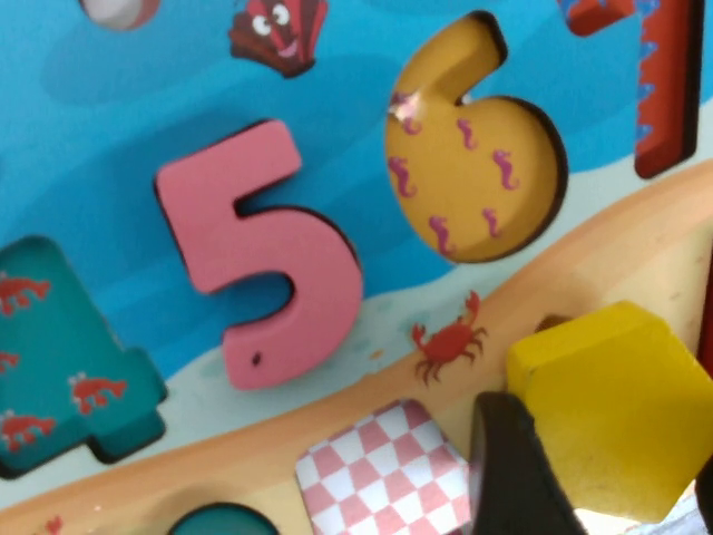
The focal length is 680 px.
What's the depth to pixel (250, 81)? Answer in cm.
The distance between the lens and pixel (250, 81) is 11 cm.
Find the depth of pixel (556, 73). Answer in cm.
The distance from the camera to pixel (556, 73) is 12 cm.
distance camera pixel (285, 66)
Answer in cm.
In camera coordinates, pixel (285, 66) has a depth of 11 cm.
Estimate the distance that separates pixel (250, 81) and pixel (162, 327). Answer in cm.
The vector from pixel (250, 81) to pixel (162, 327) has a length of 4 cm.
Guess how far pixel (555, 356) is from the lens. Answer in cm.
Pixel (555, 356) has a depth from the camera of 11 cm.
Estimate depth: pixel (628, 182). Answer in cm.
In camera coordinates, pixel (628, 182) has a depth of 13 cm.
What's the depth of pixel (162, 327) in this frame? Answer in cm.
Along the camera's viewing axis, pixel (162, 327) is 12 cm out.
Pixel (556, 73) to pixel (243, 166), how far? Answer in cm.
The distance separating pixel (556, 73) and pixel (243, 166) is roughly 6 cm.
